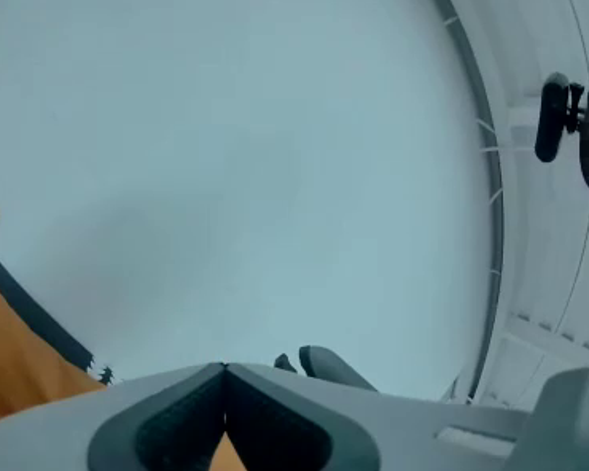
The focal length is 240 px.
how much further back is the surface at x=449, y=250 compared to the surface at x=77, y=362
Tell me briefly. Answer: The surface at x=449, y=250 is 0.968 m farther back.
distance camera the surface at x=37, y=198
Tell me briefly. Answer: It's 0.318 m away.
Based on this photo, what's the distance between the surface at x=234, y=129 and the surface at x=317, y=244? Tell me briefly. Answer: roughly 0.411 m
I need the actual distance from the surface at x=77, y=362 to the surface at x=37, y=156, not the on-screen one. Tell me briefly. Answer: They're about 0.485 m apart.
